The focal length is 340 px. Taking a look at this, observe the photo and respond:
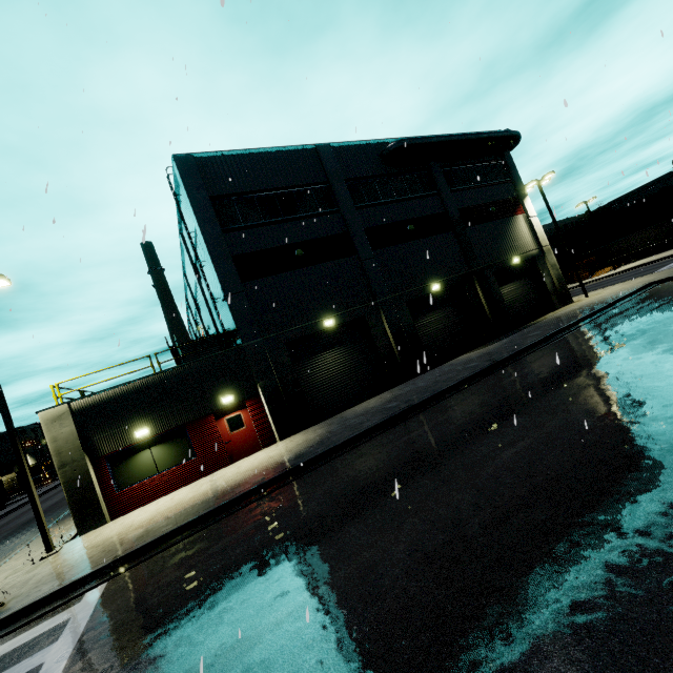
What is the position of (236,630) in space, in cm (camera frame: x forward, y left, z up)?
(476, 142, -416)

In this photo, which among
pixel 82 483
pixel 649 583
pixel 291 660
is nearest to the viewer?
pixel 649 583

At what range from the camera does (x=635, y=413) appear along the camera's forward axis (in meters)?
6.46

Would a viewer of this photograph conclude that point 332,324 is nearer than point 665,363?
No

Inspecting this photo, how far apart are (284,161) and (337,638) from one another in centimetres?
2057

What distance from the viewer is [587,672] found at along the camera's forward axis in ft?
8.93

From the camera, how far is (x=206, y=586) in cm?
622

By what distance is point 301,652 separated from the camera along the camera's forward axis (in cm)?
397

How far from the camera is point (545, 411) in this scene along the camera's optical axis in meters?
8.20

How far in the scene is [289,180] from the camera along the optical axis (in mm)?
19047

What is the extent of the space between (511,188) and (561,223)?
43361 mm

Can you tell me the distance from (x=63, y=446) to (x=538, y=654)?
618 inches

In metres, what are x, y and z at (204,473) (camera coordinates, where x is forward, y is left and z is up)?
(14.59, 5.72, -5.95)

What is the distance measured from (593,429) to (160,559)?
10.1 meters

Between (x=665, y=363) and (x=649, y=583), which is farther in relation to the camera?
(x=665, y=363)

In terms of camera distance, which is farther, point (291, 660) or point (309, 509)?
point (309, 509)

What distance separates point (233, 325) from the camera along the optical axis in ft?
54.0

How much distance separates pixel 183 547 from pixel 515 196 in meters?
30.3

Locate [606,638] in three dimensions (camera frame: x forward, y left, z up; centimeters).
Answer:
(291, -233, -261)

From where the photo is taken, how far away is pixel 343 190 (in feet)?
65.8

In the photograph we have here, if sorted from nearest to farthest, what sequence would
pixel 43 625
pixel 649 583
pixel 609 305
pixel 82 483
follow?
pixel 649 583, pixel 43 625, pixel 82 483, pixel 609 305

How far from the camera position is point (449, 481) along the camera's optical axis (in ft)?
21.8

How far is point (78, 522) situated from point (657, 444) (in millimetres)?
17164
